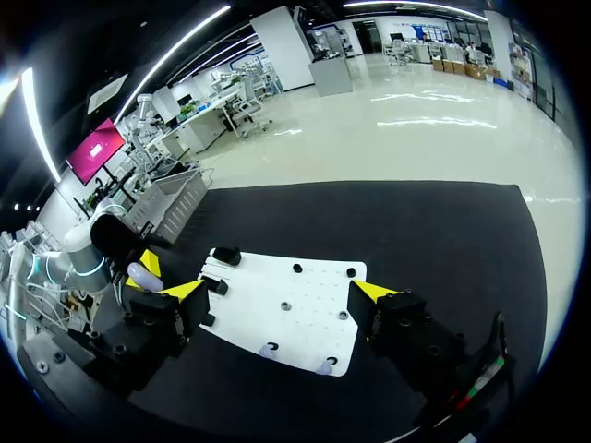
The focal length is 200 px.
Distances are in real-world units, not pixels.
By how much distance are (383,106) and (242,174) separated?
220.0cm

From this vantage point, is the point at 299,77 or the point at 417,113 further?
the point at 299,77

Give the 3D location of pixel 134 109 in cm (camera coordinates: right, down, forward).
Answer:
(-449.4, -318.8, 387.9)

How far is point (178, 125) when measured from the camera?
10.724 ft

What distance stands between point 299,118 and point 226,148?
1343mm

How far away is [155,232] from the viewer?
41.1cm

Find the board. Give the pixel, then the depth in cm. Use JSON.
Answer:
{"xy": [287, 310], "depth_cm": 25.1}

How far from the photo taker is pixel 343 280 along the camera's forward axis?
25.2 cm

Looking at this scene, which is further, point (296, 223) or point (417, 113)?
point (417, 113)

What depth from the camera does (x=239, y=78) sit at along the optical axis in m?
3.750

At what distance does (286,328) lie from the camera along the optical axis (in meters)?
0.233

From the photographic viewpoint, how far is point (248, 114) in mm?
2941

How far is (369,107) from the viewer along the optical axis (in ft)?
7.686

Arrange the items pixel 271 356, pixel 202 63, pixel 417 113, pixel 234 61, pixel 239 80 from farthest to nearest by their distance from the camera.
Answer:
1. pixel 234 61
2. pixel 202 63
3. pixel 239 80
4. pixel 417 113
5. pixel 271 356

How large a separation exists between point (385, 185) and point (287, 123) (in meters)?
2.958

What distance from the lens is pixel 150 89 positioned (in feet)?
12.083

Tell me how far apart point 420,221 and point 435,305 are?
0.140m

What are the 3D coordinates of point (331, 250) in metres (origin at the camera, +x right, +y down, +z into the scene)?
(0.072, 0.054, 0.293)
